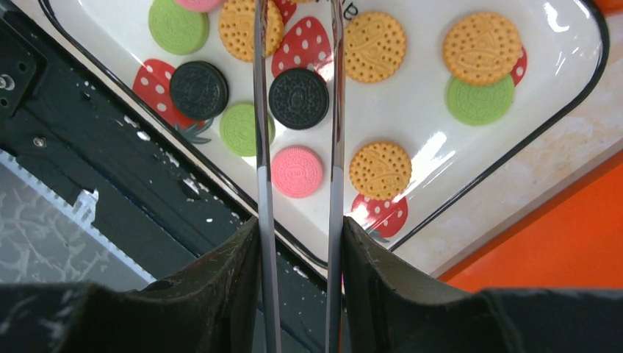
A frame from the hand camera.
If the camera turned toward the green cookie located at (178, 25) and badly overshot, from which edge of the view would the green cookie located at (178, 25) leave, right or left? right
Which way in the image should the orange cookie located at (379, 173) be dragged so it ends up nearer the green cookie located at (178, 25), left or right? left
